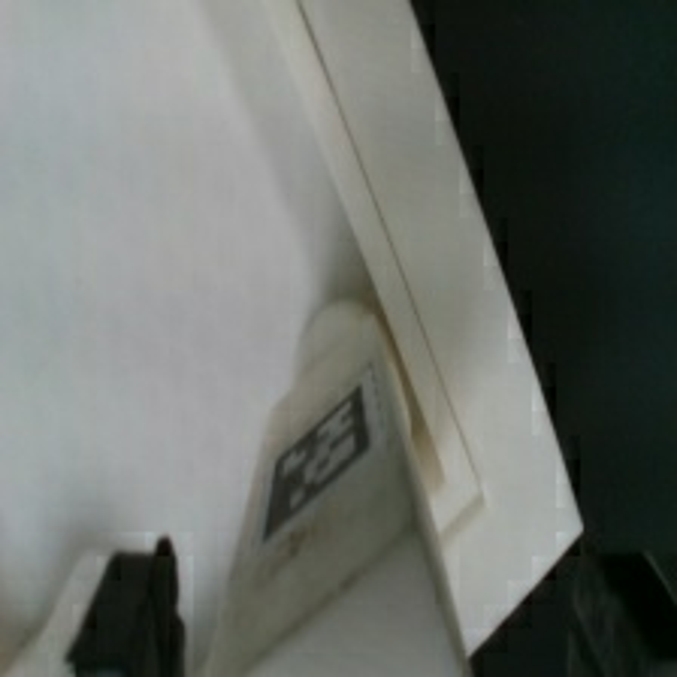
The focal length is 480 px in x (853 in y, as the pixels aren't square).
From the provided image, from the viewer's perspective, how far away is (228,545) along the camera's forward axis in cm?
15.2

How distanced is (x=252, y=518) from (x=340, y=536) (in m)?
0.024

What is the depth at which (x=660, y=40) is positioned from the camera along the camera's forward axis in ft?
0.446

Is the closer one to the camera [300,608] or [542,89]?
[300,608]

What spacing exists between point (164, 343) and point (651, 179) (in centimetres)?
14.7

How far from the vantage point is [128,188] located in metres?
0.136

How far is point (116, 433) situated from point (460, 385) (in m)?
0.103

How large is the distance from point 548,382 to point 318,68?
0.299ft

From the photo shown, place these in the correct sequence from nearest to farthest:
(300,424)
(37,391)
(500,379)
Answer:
(300,424) < (500,379) < (37,391)

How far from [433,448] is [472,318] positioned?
0.021m

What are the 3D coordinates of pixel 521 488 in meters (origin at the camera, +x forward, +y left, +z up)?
(0.124, -0.046, -0.023)

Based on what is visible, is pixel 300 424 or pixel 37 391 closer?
pixel 300 424

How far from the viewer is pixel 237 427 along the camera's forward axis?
14.7 cm

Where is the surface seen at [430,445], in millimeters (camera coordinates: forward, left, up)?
(122, -22, -16)

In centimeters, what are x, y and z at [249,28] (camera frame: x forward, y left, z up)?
(13.1, 2.6, 4.7)

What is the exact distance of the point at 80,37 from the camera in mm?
130

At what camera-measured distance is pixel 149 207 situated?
5.40 inches

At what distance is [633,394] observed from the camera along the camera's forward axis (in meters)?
0.151

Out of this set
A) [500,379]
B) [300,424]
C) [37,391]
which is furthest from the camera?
[37,391]

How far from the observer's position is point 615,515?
0.514ft

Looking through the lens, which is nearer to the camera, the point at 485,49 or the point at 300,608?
the point at 300,608

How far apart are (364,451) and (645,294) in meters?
0.112

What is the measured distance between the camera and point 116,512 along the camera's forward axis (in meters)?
0.150
